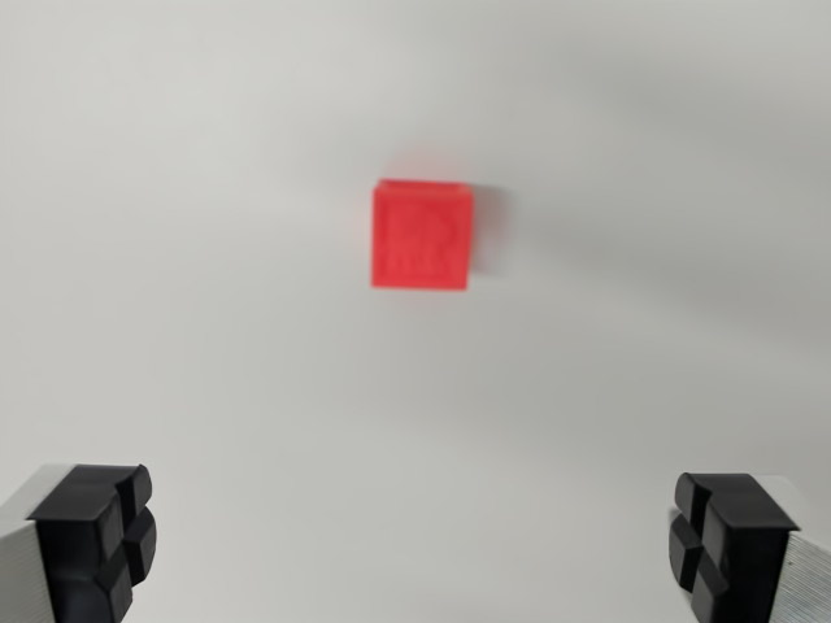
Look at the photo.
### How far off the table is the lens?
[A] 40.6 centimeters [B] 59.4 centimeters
[A]

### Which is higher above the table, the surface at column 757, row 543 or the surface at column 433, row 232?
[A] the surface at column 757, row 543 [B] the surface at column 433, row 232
[A]

